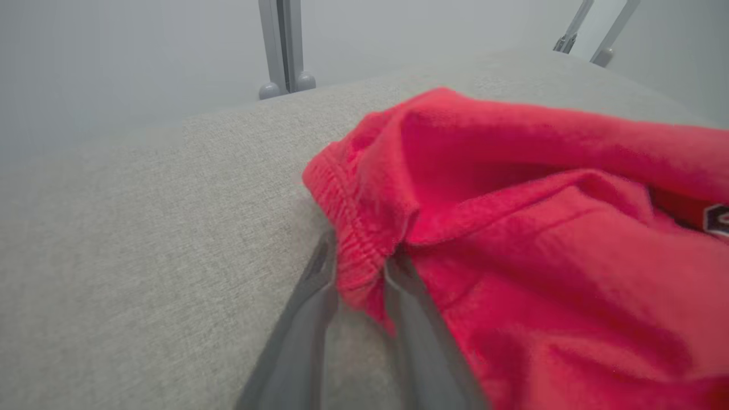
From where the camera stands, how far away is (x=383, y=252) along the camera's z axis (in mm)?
88

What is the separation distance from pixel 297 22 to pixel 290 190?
43.3cm

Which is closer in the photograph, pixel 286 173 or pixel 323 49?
pixel 286 173

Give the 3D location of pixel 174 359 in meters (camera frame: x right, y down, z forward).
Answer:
(-0.068, 0.051, 0.096)

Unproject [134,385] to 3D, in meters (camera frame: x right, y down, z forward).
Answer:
(-0.078, 0.058, 0.090)

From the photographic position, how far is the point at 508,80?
0.313m

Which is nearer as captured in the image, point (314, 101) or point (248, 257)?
point (248, 257)

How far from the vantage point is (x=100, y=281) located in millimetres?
112

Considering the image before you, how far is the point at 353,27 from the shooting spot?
511 millimetres

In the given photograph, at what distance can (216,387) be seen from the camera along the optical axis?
92 mm

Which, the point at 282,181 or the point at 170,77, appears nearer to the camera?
the point at 282,181

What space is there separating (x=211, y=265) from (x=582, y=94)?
0.408 meters

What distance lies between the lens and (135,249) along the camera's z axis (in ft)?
0.406

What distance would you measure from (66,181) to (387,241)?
0.192 meters

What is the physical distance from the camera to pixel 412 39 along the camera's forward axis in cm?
59.8

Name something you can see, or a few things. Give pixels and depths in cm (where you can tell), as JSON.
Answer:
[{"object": "elastic waistband", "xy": [356, 250], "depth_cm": 9.2}, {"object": "red hem", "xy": [365, 285]}]

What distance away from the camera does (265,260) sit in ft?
0.413

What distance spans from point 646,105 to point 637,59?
73.4cm
